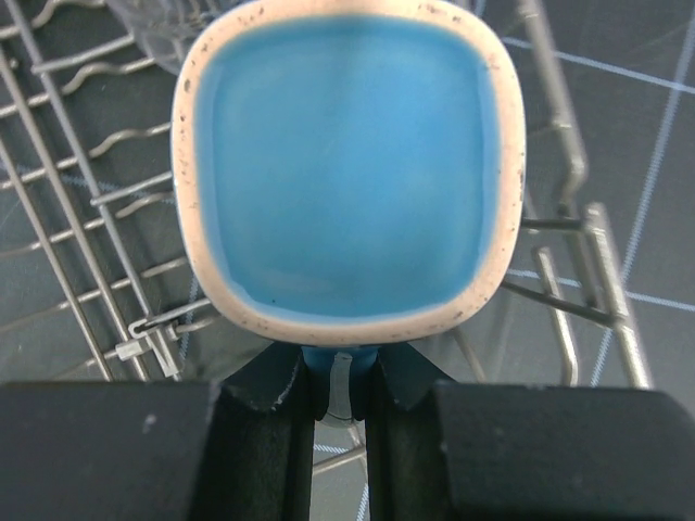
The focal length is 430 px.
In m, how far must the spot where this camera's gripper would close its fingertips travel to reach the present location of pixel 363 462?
0.110

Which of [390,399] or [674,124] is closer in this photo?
[390,399]

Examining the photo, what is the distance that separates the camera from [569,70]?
206 millimetres

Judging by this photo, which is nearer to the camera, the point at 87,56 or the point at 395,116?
the point at 395,116

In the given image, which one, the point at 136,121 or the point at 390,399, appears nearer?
the point at 390,399

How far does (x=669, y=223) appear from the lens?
0.220 meters

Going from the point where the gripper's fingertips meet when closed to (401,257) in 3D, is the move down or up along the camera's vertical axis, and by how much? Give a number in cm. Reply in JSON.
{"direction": "up", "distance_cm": 1.9}

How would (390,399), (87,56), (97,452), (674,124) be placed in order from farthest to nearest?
1. (674,124)
2. (87,56)
3. (390,399)
4. (97,452)

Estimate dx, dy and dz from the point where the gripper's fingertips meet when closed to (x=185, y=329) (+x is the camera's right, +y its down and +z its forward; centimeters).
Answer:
(-7.2, 1.2, 4.6)

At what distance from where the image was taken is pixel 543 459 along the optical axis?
32mm

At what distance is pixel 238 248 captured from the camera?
0.260 ft

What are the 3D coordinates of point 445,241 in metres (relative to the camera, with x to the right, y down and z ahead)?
(0.018, -0.004, 0.078)

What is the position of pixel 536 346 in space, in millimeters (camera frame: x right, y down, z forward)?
(98, 43, 220)

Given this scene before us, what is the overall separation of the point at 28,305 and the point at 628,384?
301 millimetres

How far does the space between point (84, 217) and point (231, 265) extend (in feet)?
0.478

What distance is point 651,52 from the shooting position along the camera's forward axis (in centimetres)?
20.9

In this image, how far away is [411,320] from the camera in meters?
0.079

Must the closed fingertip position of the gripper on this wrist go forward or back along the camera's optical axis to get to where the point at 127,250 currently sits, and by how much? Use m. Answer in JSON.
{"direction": "forward", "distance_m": 0.041}

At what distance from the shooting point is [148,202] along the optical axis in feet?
0.620

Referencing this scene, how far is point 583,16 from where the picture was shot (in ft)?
0.670

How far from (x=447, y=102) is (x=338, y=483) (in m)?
0.203

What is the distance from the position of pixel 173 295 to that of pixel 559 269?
0.624ft

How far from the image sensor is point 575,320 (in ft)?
0.723

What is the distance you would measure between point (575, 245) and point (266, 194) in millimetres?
191

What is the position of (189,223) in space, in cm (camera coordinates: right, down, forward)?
(-2.8, -0.7, 7.6)

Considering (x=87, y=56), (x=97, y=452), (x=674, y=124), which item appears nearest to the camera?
(x=97, y=452)
